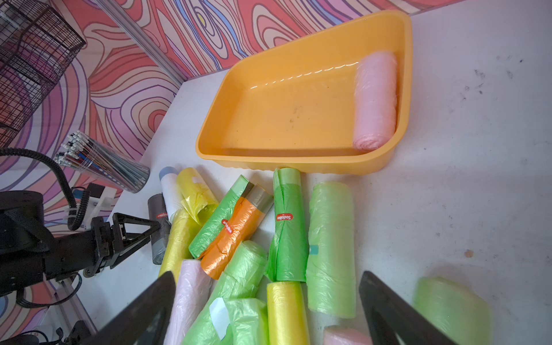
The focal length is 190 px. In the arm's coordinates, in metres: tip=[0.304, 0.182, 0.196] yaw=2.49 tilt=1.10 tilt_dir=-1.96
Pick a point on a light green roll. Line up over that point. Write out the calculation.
Light green roll: pixel (330, 265)
Spot straight below the gripper: (328, 296)
Gap right in the picture ≈ 0.007 m
Gap up in the picture ≈ 0.027 m
Picture right, in the arm's axes = (cos(yaw), sin(yaw)) = (cos(2.49), sin(2.49)) = (-0.795, 0.606)
Picture up, in the arm's axes = (-sin(yaw), cos(yaw)) = (-0.606, -0.795)
Move = gap right × picture right + gap up × picture up = 0.007 × (-0.795, 0.606) + 0.027 × (-0.606, -0.795) = (-0.022, -0.017) m
Target = tip + move = (0.304, 0.182) + (-0.022, -0.017) = (0.282, 0.165) m
Distance to move = √((-0.022)² + (-0.017)²) = 0.028 m
Lined up to begin with (within 0.02 m)? 0.028 ≥ 0.02, so no
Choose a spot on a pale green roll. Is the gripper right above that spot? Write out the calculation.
Pale green roll: pixel (240, 278)
Spot straight below the gripper: (328, 296)
Gap right in the picture ≈ -0.112 m
Gap up in the picture ≈ 0.020 m
Picture right, in the arm's axes = (cos(yaw), sin(yaw)) = (cos(2.49), sin(2.49)) = (-0.795, 0.606)
Picture up, in the arm's axes = (-sin(yaw), cos(yaw)) = (-0.606, -0.795)
Move = gap right × picture right + gap up × picture up = -0.112 × (-0.795, 0.606) + 0.020 × (-0.606, -0.795) = (0.077, -0.084) m
Target = tip + move = (0.304, 0.182) + (0.077, -0.084) = (0.381, 0.098) m
Distance to move = √(0.077² + (-0.084)²) = 0.114 m
Lined up (within 0.02 m)? 0.114 ≥ 0.02, so no
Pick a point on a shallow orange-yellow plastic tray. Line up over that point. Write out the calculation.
Shallow orange-yellow plastic tray: pixel (280, 118)
Spot straight below the gripper: (328, 296)
Gap right in the picture ≈ -0.055 m
Gap up in the picture ≈ 0.304 m
Picture right, in the arm's axes = (cos(yaw), sin(yaw)) = (cos(2.49), sin(2.49)) = (-0.795, 0.606)
Picture up, in the arm's axes = (-sin(yaw), cos(yaw)) = (-0.606, -0.795)
Move = gap right × picture right + gap up × picture up = -0.055 × (-0.795, 0.606) + 0.304 × (-0.606, -0.795) = (-0.140, -0.275) m
Target = tip + move = (0.304, 0.182) + (-0.140, -0.275) = (0.164, -0.093) m
Distance to move = √((-0.140)² + (-0.275)²) = 0.309 m
Lined up to begin with (within 0.02 m)? 0.309 ≥ 0.02, so no
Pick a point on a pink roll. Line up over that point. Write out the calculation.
Pink roll: pixel (376, 71)
Spot straight below the gripper: (328, 296)
Gap right in the picture ≈ 0.117 m
Gap up in the picture ≈ 0.263 m
Picture right, in the arm's axes = (cos(yaw), sin(yaw)) = (cos(2.49), sin(2.49)) = (-0.795, 0.606)
Picture up, in the arm's axes = (-sin(yaw), cos(yaw)) = (-0.606, -0.795)
Move = gap right × picture right + gap up × picture up = 0.117 × (-0.795, 0.606) + 0.263 × (-0.606, -0.795) = (-0.252, -0.138) m
Target = tip + move = (0.304, 0.182) + (-0.252, -0.138) = (0.052, 0.044) m
Distance to move = √((-0.252)² + (-0.138)²) = 0.287 m
Lined up to begin with (within 0.02 m)? 0.287 ≥ 0.02, so no
